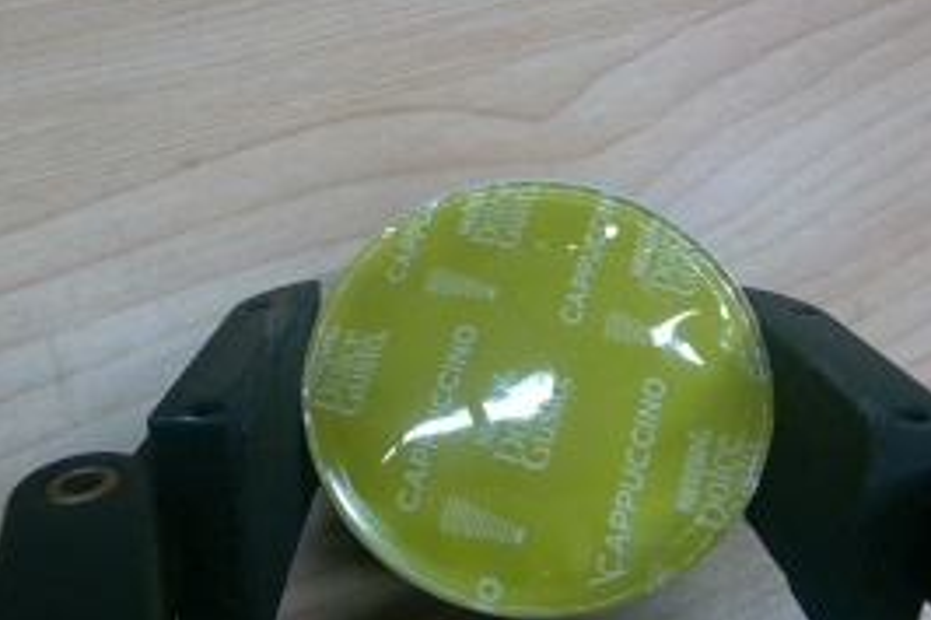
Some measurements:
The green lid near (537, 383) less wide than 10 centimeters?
yes
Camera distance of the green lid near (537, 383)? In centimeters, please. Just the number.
7.5
